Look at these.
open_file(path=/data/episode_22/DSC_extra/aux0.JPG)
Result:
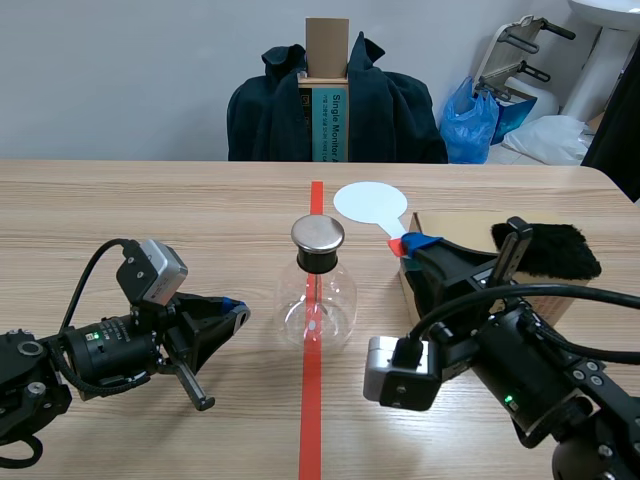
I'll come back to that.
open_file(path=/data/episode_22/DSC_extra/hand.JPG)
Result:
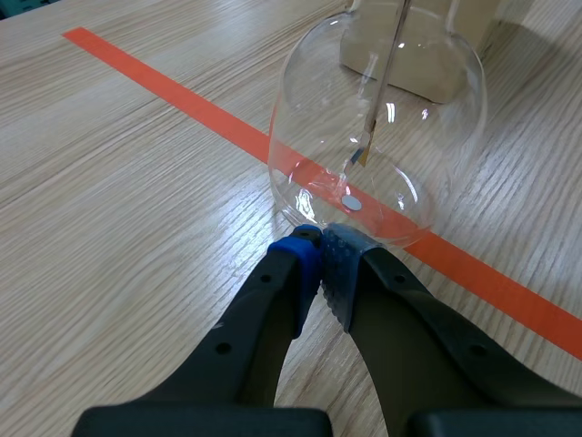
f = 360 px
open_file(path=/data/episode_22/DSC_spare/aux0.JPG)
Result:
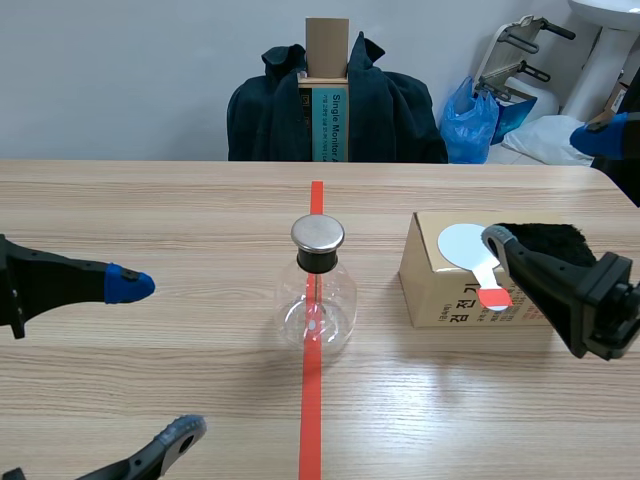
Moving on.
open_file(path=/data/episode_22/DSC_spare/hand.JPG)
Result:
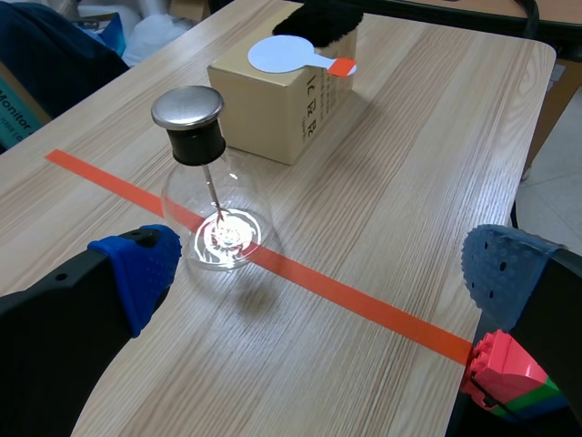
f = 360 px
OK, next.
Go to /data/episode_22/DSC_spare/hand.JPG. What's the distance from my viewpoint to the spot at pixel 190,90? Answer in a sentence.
The distance between the lens and the spot at pixel 190,90 is 25.0 cm.
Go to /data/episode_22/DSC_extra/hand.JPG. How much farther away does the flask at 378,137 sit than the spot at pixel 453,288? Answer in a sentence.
From the camera, the flask at 378,137 is more distant than the spot at pixel 453,288 by 6.3 cm.
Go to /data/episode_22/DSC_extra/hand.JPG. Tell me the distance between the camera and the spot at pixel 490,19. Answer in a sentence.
The distance from the camera to the spot at pixel 490,19 comes out to 21.0 cm.
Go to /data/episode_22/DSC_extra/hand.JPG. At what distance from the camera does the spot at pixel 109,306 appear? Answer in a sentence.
The spot at pixel 109,306 sits 16.4 cm from the camera.
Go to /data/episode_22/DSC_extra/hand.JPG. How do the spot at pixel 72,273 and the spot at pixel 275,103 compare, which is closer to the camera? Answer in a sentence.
Between the spot at pixel 72,273 and the spot at pixel 275,103, the one more in the foreground is the spot at pixel 72,273.
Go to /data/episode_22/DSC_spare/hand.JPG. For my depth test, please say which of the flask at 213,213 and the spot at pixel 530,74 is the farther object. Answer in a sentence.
For the flask at 213,213 versus the spot at pixel 530,74, the deeper object is the spot at pixel 530,74.
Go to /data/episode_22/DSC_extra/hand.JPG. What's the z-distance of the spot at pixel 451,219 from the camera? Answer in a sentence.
From where the picture was taken, the spot at pixel 451,219 is about 19.9 cm away.
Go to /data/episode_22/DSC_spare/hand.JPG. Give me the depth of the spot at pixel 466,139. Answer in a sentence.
Seen from the camera, the spot at pixel 466,139 lies at a depth of 42.5 cm.
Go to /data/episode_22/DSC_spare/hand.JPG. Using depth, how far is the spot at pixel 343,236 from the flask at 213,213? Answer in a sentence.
The distance from the spot at pixel 343,236 to the flask at 213,213 is 13.1 cm.
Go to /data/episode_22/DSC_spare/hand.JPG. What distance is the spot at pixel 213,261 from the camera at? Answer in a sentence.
The spot at pixel 213,261 has a depth from the camera of 32.8 cm.
